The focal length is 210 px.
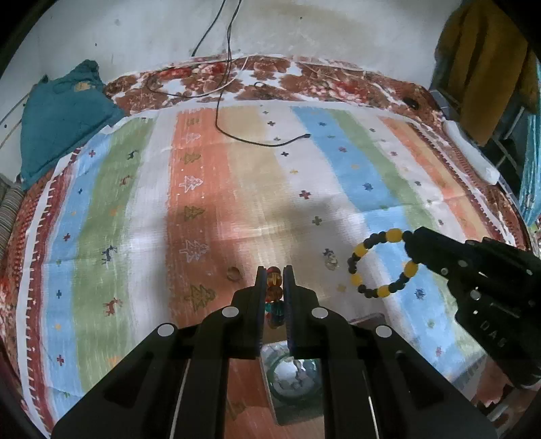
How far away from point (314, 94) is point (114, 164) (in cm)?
64.0

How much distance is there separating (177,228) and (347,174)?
0.33m

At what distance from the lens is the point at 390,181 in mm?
408

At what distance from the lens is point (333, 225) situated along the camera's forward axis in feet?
1.05

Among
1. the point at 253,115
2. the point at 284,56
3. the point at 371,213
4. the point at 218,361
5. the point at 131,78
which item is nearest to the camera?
the point at 218,361

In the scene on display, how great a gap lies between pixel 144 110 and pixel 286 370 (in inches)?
26.77

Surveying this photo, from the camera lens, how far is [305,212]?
32.9 centimetres

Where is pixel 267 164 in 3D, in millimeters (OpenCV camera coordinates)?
(-13, -109, 381)

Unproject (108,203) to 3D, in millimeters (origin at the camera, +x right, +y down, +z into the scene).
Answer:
(-299, -35, 285)

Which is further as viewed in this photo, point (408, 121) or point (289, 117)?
point (408, 121)

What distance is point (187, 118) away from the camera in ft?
1.44

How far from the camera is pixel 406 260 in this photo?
30.5 centimetres

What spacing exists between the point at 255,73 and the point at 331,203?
59.2 cm

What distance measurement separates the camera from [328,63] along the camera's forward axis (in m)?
0.70

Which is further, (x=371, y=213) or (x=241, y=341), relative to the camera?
(x=371, y=213)

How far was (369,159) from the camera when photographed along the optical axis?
0.44m

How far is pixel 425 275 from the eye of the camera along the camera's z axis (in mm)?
291

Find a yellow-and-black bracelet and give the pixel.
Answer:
(382, 260)

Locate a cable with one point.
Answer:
(243, 140)
